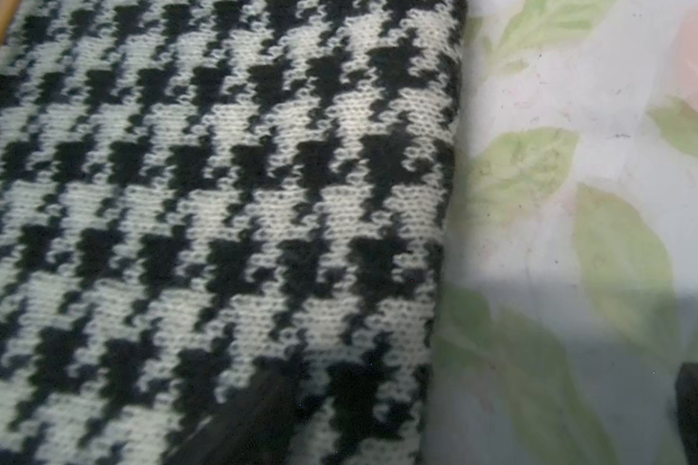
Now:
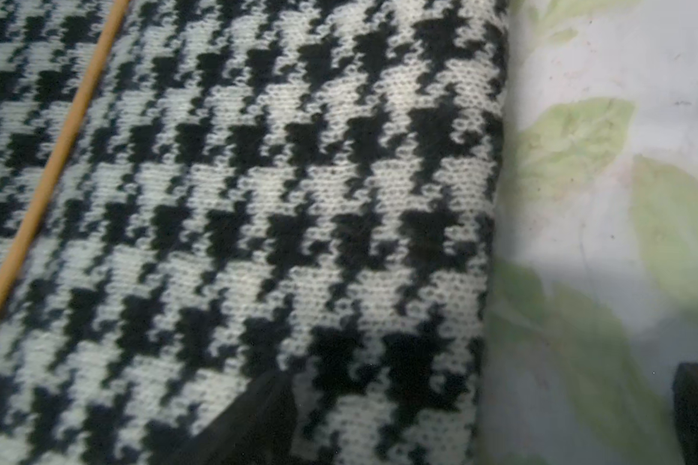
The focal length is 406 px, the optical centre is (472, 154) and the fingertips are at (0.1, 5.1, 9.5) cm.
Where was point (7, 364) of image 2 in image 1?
out of view
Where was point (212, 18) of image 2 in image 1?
[156, 32]
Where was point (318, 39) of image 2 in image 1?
[269, 60]
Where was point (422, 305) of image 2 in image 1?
[369, 333]
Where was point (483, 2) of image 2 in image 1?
[438, 33]
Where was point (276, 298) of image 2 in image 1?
[215, 328]
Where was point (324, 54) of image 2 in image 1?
[276, 76]
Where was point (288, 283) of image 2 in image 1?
[229, 312]
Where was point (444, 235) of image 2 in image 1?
[393, 262]
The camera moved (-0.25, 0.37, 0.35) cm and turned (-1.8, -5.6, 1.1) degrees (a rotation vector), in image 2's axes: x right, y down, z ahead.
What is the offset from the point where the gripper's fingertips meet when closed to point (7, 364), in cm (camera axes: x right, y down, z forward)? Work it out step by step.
Match in image 1: out of view, so can't triangulate
Depth ≈ 12.6 cm
Right of the camera ≈ -14.5 cm
Down from the camera ≈ 6.1 cm
From the fingertips = (right, down, depth) − fingertips = (-14.5, 6.1, 12.6) − (0.1, 5.1, 9.5) = (-14.6, 1.0, 3.1) cm
Would the fingertips close on that exact spot? no
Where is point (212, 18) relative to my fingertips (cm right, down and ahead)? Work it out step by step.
Match in image 1: (156, 32)
Lens distortion: small, but non-square pixels can throw off triangulation
Depth ≈ 15.2 cm
Right of the camera ≈ -9.8 cm
Down from the camera ≈ -4.8 cm
From the fingertips = (right, down, depth) − fingertips = (-9.8, -4.8, 15.2) − (0.1, 5.1, 9.5) = (-9.9, -9.9, 5.7) cm
Would the fingertips close on that exact spot? no
